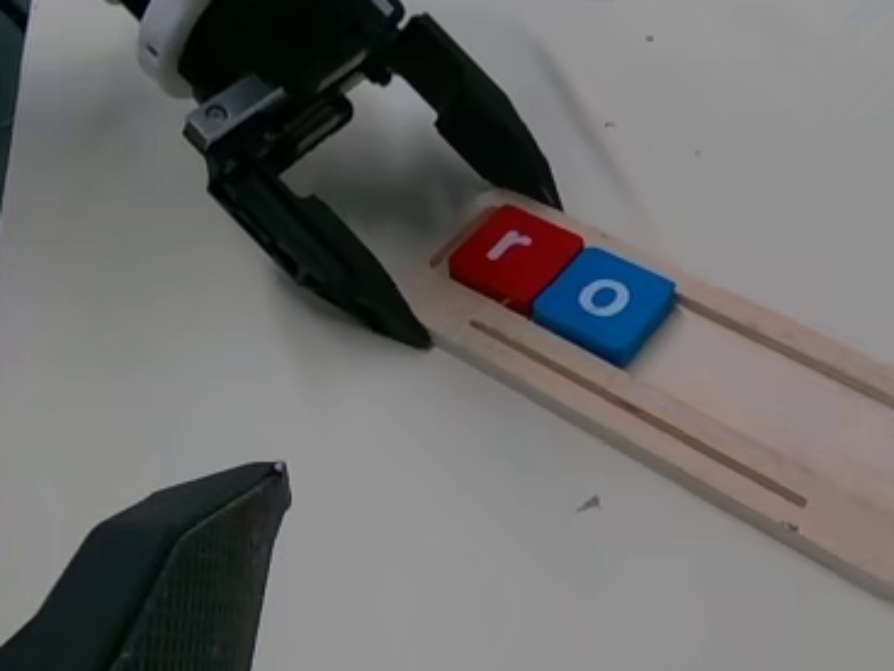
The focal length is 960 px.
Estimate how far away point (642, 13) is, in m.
0.356
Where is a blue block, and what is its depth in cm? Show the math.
Position in the image: (606, 305)
Opposite edges: (558, 278), (654, 329)
Size in pixels = √((654 − 558)² + (329 − 278)²) = 109 px
Actual size ≈ 3.1 cm
Depth = focal length × actual size ÷ size in pixels = 960 × 3.1 ÷ 109 = 27.3 cm
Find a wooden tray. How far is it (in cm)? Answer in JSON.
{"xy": [747, 404], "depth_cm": 25.2}
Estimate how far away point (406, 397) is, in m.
0.262
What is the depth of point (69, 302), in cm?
29.4
